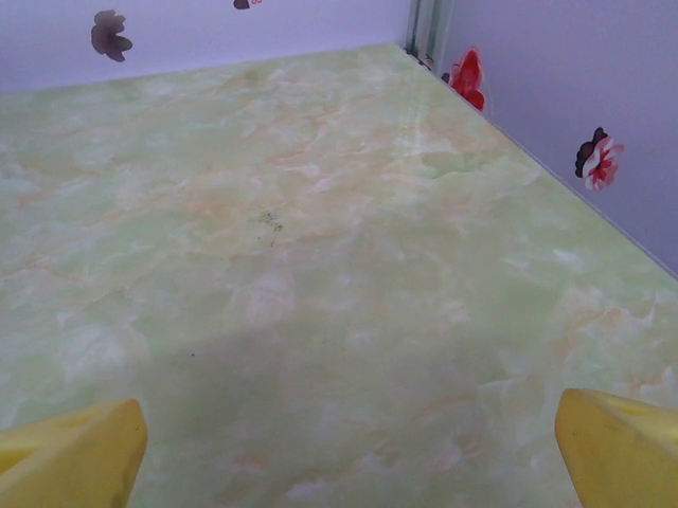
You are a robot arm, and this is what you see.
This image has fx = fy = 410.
Q: Given 20 centimeters, is the surface at (181, 93) nearer the camera than that?
Options: Yes | No
A: No
Q: Report the depth value at the surface at (181, 350).
Options: 31.7 centimeters | 17.7 centimeters | 56.8 centimeters | 9.9 centimeters
A: 17.7 centimeters
Q: Distance of the surface at (650, 22) from the lens?
Options: 122.6 centimeters | 72.8 centimeters | 25.7 centimeters | 43.2 centimeters
A: 25.7 centimeters
Q: I'd like the distance from the camera to the surface at (289, 307).
Options: 39.4 centimeters | 79.9 centimeters | 9.6 centimeters | 19.4 centimeters
A: 19.4 centimeters
Q: Need depth of the surface at (614, 257) from the camera.
Options: 22.0 centimeters | 68.2 centimeters | 38.8 centimeters
A: 22.0 centimeters
Q: What distance is the surface at (301, 33) from the camera at?
Options: 11.8 centimeters | 42.3 centimeters | 22.3 centimeters
A: 42.3 centimeters
Q: What is the depth value of the surface at (270, 286)?
Options: 20.2 centimeters | 33.4 centimeters
A: 20.2 centimeters
